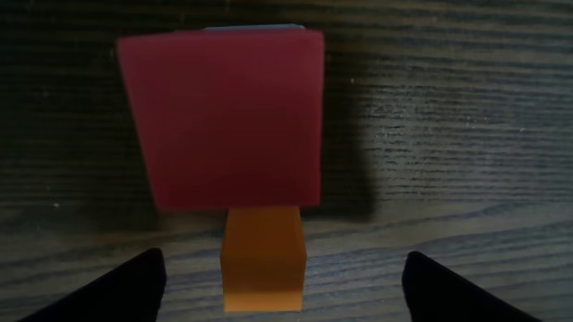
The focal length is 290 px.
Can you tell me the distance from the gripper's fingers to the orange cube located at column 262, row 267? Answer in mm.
around 14 mm

